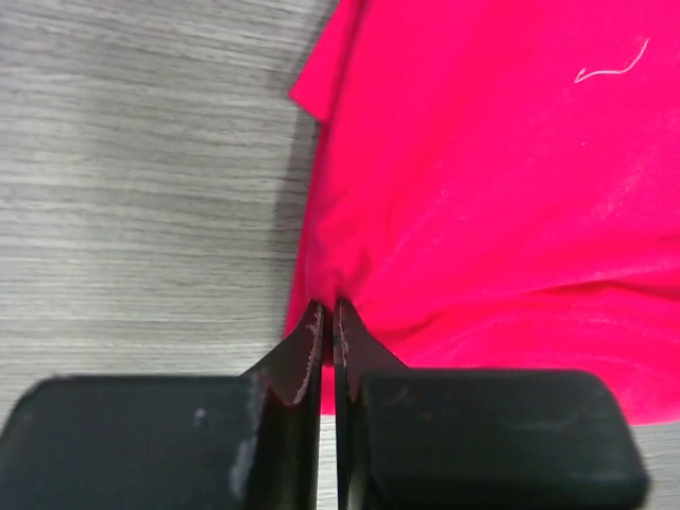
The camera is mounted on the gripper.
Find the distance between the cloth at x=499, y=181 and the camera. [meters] 0.148 meters
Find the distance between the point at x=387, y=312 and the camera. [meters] 0.153 meters
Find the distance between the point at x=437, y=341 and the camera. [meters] 0.161 meters
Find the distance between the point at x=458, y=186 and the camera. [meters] 0.145 meters
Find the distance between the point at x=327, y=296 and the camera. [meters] 0.145 meters
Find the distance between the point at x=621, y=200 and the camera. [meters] 0.159 meters
